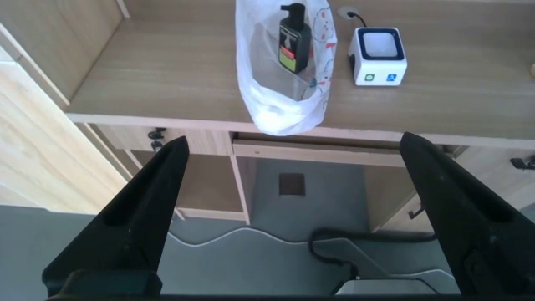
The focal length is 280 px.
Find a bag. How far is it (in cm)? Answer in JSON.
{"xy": [280, 100], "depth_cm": 41.9}
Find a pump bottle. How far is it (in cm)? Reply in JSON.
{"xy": [295, 42], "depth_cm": 50.8}
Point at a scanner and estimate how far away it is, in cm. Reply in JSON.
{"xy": [378, 54], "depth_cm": 52.0}
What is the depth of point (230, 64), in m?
0.588
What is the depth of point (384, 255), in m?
1.059
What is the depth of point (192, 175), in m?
1.081
